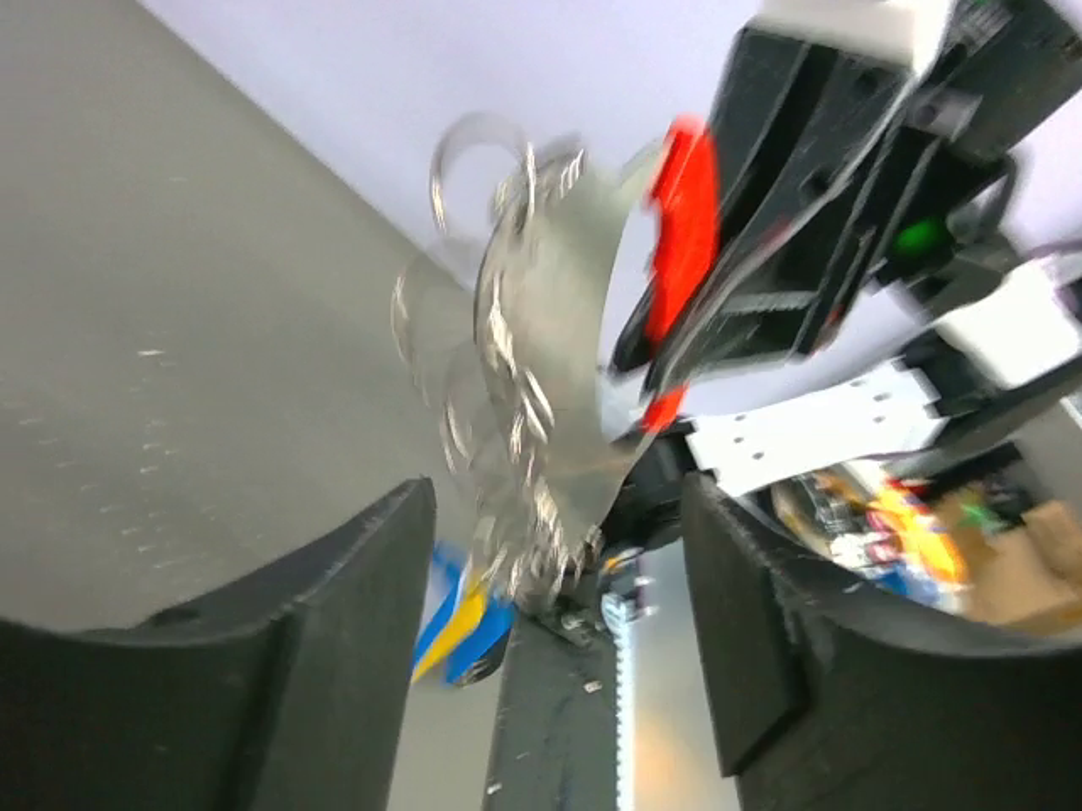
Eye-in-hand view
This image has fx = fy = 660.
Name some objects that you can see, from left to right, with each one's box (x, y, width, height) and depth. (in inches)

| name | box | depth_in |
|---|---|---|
| blue and yellow object | [866, 476, 104, 137] | 111.3 |
| cardboard box | [935, 493, 147, 142] | 138.7 |

